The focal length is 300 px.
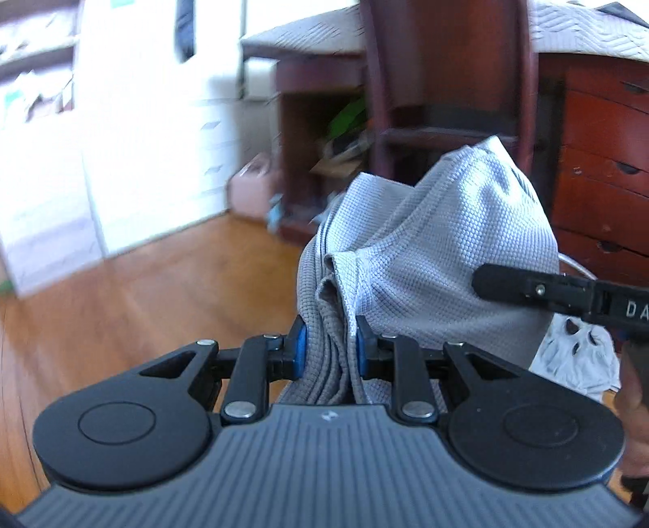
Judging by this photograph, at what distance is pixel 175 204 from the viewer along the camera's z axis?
1241mm

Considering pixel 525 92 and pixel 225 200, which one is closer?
pixel 525 92

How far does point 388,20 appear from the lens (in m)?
0.46

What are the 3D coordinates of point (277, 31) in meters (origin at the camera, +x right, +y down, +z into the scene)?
(-0.140, -0.641, 0.673)

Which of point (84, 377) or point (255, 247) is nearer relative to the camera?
point (84, 377)

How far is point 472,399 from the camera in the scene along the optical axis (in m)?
0.06

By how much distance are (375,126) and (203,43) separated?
3.389 ft

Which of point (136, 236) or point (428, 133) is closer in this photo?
point (428, 133)

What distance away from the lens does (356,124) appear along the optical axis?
3.558ft

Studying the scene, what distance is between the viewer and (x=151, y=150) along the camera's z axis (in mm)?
1069

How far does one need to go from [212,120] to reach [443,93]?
3.666 ft

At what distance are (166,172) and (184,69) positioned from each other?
0.47 metres

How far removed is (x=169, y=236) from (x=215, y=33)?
0.98m

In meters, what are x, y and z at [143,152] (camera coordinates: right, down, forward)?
(-0.765, -0.441, 1.043)

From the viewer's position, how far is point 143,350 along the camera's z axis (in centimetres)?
58.3

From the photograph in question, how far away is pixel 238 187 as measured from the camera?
4.294 ft

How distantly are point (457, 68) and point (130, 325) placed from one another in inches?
37.20

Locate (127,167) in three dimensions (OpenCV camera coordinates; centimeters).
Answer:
(-81.6, -37.4, 100.7)

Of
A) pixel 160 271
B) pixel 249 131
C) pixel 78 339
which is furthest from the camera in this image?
pixel 249 131

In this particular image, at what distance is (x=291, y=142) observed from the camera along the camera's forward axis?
105.5cm

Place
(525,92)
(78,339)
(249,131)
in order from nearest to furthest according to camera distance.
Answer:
1. (525,92)
2. (78,339)
3. (249,131)

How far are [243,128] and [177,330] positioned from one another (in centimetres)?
111.1

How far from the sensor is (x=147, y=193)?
1117 millimetres
